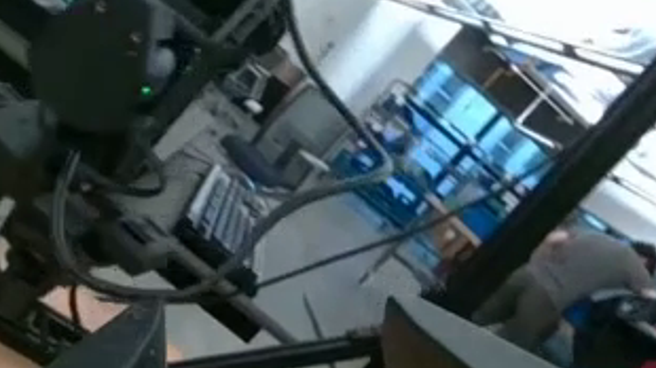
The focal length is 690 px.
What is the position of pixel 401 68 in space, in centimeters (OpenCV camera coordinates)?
(48.9, -81.5, 504.3)

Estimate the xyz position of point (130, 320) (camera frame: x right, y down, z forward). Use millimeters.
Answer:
(-28, 19, 92)

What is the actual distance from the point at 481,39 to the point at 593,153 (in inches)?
175.49

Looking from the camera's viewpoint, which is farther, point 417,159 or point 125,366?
point 417,159

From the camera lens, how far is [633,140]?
687mm

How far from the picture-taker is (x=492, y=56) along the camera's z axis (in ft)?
16.31

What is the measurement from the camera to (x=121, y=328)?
8.9 cm

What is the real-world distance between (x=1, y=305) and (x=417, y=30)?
4.67m

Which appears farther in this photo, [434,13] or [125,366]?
[434,13]

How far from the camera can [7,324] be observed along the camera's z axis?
1.980 ft

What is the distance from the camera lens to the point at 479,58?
16.319 ft

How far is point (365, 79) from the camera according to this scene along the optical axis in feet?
16.56

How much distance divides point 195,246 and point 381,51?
166.67 inches

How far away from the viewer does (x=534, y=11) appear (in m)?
4.96

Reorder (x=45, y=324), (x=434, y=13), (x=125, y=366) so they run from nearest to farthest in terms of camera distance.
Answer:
(x=125, y=366)
(x=45, y=324)
(x=434, y=13)

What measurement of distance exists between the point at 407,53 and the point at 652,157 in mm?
1725

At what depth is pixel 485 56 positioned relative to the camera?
16.321 feet

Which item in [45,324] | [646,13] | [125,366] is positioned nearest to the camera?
[125,366]

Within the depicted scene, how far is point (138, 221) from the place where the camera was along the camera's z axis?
1.386ft

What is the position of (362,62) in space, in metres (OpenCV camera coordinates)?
(0.224, -0.867, 5.040)

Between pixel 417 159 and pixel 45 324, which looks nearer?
pixel 45 324

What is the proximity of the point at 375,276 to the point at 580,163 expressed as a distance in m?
4.64

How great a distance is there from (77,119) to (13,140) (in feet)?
0.18
